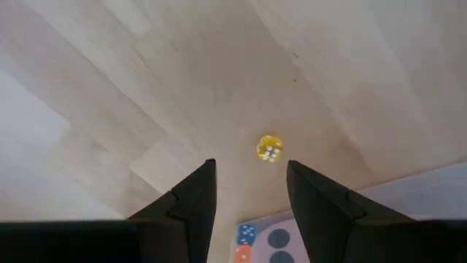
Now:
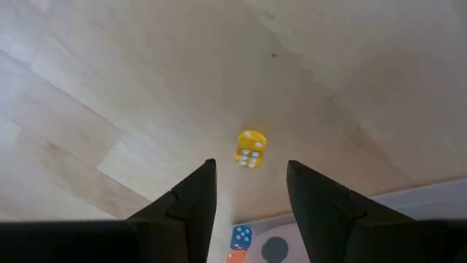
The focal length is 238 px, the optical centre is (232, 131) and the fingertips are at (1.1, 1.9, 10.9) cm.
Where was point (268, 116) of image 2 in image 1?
[284, 123]
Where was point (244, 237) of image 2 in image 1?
[249, 232]
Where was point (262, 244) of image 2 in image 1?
[269, 236]
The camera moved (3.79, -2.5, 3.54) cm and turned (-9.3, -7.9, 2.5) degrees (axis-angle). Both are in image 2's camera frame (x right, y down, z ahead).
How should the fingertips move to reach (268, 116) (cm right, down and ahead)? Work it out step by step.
In image 1: (284, 123)
Lens distortion: small
Without the rotation = (284, 123) rotated by (9.3, 7.9, -2.5) degrees = (320, 79)
Parallax in x = 320 - 268 = 52 px
Pixels from centre = 320 - 232 = 88 px
Depth = (focal length * move right - pixels from centre * move ahead) / parallax = (238 * 3.79 - 88 * 3.54) / 52 = (902.02 - 311.52) / 52 = 590.5 / 52 = 11.4 cm
Right of the camera = (x - centre x) * depth / focal length = (268 - 232) * 11.4 / 238 = 1.7 cm
Down from the camera = (y - centre y) * depth / focal length = (116 - 131) * 11.4 / 238 = -0.7 cm
Offset = (right, down, depth) - fingertips = (1.7, -0.7, 11.4) - (1.1, 1.9, 10.9) = (0.6, -2.6, 0.5) cm
Would closing now pinch that exact spot? no
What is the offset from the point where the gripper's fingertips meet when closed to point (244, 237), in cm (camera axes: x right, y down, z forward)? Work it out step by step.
In image 1: (249, 232)
Lens distortion: small
Without the rotation = (249, 232) rotated by (9.3, 7.9, -2.5) degrees = (284, 189)
Parallax in y = 189 - 237 = -48 px
Pixels from centre = 189 - 131 = 58 px
Depth = (focal length * move down - pixels from centre * move ahead) / parallax = (238 * (-2.5) - 58 * 3.54) / (-48) = (-595 - 205.32) / (-48) = -800.32 / (-48) = 16.7 cm
Right of the camera = (x - centre x) * depth / focal length = (244 - 232) * 16.7 / 238 = 0.8 cm
Down from the camera = (y - centre y) * depth / focal length = (237 - 131) * 16.7 / 238 = 7.4 cm
Offset = (right, down, depth) - fingertips = (0.8, 7.4, 16.7) - (1.1, 1.9, 10.9) = (-0.3, 5.5, 5.8) cm
Would closing now pinch that exact spot? no
